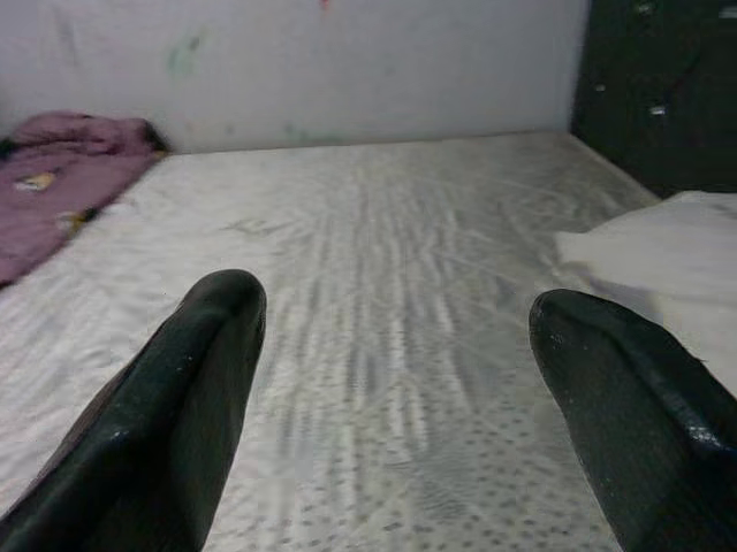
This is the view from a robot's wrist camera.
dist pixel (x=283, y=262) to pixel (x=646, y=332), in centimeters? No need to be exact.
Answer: about 82 cm
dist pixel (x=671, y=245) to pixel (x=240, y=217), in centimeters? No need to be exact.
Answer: about 82 cm
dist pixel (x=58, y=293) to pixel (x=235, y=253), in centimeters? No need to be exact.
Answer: about 31 cm
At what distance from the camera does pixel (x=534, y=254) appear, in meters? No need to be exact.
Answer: about 0.85 m
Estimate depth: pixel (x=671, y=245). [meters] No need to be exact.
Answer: about 0.58 m
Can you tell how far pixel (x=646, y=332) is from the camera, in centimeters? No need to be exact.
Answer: about 7 cm
